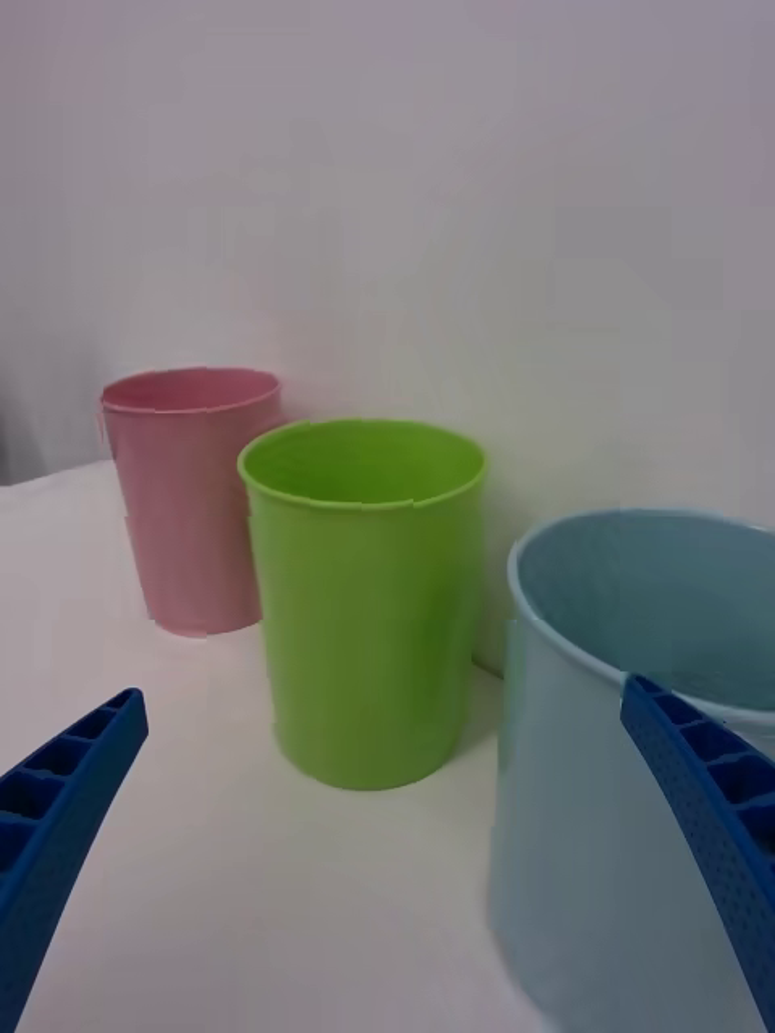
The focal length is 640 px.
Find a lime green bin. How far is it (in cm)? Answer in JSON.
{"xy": [367, 596], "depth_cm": 36.7}
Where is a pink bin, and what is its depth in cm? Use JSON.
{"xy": [188, 501], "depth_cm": 54.7}
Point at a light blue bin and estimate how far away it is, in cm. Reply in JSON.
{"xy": [580, 809], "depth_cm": 24.6}
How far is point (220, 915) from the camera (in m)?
0.361
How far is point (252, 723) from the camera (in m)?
0.503
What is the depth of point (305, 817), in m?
0.423
